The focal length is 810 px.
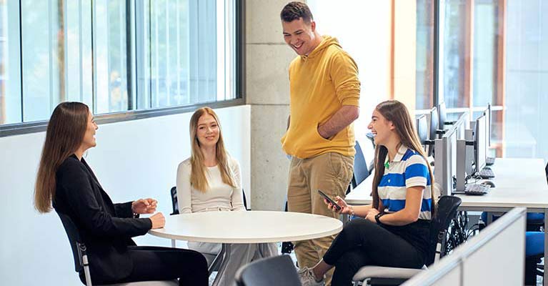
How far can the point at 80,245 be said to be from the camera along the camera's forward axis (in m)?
3.21

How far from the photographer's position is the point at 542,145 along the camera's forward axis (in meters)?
8.01

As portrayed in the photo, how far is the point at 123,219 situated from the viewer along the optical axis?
133 inches

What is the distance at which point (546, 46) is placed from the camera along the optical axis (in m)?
7.92

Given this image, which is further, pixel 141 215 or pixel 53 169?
pixel 141 215

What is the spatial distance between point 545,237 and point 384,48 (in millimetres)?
4222

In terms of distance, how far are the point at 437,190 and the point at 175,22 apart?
106 inches

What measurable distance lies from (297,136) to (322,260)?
789mm

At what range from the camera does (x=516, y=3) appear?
7969 mm

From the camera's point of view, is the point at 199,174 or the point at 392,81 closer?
the point at 199,174

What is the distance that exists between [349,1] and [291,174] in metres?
4.10

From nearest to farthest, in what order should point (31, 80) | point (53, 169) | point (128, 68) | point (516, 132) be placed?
point (53, 169) → point (31, 80) → point (128, 68) → point (516, 132)

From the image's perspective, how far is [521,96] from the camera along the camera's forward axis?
26.3 ft

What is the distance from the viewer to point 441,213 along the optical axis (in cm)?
378

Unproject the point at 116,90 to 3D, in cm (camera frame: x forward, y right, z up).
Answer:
(498, -97, 32)

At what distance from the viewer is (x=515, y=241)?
2.00 meters

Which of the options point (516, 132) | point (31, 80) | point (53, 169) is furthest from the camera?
point (516, 132)

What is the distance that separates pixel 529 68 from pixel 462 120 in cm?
277

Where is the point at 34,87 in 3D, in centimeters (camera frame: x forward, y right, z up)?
(409, -121, 28)

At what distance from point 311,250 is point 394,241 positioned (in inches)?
32.7

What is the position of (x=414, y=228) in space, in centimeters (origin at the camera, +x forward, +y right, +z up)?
(384, 67, -41)

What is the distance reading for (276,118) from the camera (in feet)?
24.1
